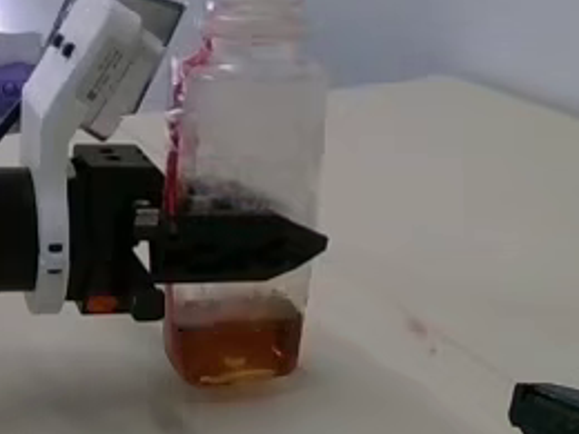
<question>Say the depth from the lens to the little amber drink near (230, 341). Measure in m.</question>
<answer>About 0.377 m.</answer>
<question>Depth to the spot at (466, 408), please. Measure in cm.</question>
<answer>About 40.4 cm.</answer>
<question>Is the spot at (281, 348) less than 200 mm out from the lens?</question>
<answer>No.</answer>
